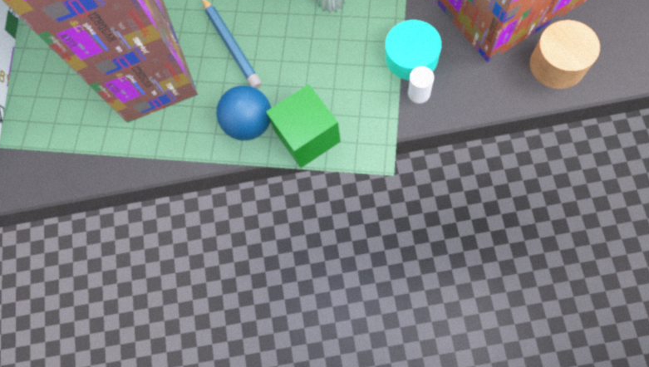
Prompt: what's the real distance the cube at pixel (304, 125) to the cap at pixel (420, 85)
Use centimetres. Round it. Digits only.
Response: 9

Prompt: what's the real distance the pencil at pixel (232, 45) to the spot at (329, 362)
Use centimetres. Round it. Digits only.
Response: 97

Prompt: what's the real distance the spot at (479, 30) to the spot at (600, 245)
Use centimetres. Round it. Digits only.
Response: 106

Prompt: what's the real distance the spot at (449, 14) to the spot at (466, 31)
Use centimetres. Round it. Digits only.
Response: 2

Prompt: what's the real distance the spot at (202, 271) to the spot at (125, 104)
Use centimetres. Round it. Digits only.
Response: 99

Prompt: Compare the depth of the cube at pixel (304, 125) and the spot at (202, 271); which is closer to the camera?
Response: cube at pixel (304, 125)

